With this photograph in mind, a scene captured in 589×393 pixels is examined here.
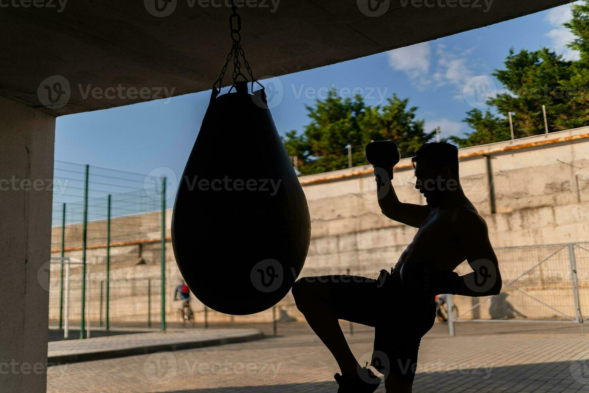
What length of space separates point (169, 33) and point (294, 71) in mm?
1178

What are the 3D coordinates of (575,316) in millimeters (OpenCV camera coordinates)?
(6736, 2871, 12547)

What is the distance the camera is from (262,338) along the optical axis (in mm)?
13516

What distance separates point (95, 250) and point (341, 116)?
19170mm

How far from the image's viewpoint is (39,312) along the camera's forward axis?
190 inches

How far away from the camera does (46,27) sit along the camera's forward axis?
3471mm

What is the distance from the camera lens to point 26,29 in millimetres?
3488

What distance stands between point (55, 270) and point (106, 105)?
16624mm

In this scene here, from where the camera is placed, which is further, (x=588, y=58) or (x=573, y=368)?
(x=588, y=58)

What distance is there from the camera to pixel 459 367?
7.61m

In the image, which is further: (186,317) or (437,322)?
(186,317)

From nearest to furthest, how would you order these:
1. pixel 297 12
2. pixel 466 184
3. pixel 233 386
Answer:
pixel 297 12, pixel 233 386, pixel 466 184

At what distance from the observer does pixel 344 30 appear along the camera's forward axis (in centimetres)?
364

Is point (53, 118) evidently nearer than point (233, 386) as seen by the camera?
Yes

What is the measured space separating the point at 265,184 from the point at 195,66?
6.28 feet

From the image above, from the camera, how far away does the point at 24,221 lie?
15.7 ft

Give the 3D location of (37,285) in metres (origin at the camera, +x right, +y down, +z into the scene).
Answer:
(-2.36, 0.82, 4.80)

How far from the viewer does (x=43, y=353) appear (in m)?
4.81

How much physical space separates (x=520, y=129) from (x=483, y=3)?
2326cm

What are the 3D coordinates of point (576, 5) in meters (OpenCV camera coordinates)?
(12.72, -8.61, 23.56)

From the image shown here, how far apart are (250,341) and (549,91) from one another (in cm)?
1809

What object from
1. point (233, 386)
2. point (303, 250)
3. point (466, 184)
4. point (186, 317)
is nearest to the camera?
point (303, 250)

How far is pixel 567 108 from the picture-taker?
22016 millimetres
